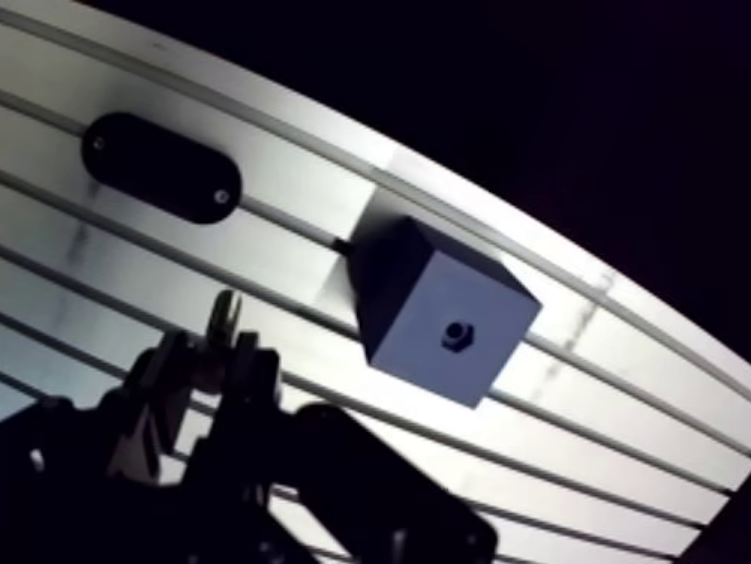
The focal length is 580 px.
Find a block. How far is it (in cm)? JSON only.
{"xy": [448, 309], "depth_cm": 30.1}
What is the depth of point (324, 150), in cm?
34.3
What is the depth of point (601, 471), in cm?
44.4
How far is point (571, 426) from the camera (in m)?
0.430
